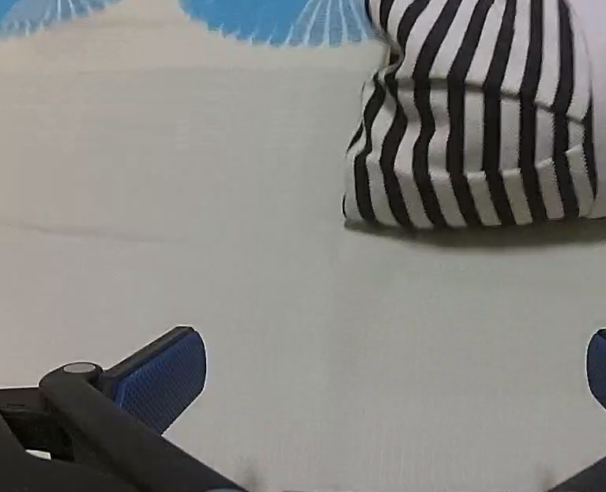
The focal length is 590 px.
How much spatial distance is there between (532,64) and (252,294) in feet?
0.593

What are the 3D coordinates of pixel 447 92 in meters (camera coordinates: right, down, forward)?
(0.069, -0.074, 0.272)

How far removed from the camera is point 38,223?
33.7 centimetres

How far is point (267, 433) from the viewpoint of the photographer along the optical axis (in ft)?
0.811

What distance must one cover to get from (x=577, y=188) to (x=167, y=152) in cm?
24.6

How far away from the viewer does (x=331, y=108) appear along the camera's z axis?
38.7 cm

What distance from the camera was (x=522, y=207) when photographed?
0.282 m

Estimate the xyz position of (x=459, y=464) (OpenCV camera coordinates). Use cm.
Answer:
(6.2, 9.2, 22.9)

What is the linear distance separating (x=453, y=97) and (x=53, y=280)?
0.764ft

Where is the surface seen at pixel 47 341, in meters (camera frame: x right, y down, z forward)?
(-0.133, 0.051, 0.284)

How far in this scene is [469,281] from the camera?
11.35 inches

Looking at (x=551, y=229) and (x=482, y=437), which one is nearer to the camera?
(x=482, y=437)

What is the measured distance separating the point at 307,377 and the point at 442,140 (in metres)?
0.128

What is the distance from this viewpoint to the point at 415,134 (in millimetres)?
285

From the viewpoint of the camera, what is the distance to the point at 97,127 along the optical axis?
0.393 metres

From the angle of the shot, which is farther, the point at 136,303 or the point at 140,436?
the point at 136,303

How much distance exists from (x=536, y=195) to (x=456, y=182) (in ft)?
0.137

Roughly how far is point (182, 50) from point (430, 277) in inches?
11.05

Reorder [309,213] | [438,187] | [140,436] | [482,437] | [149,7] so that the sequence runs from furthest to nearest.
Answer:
1. [149,7]
2. [309,213]
3. [438,187]
4. [482,437]
5. [140,436]

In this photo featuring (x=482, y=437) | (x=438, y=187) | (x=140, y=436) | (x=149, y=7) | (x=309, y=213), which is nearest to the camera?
(x=140, y=436)

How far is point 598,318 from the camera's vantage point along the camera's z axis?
265mm

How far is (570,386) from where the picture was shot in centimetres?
24.5

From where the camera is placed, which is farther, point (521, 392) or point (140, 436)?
point (521, 392)
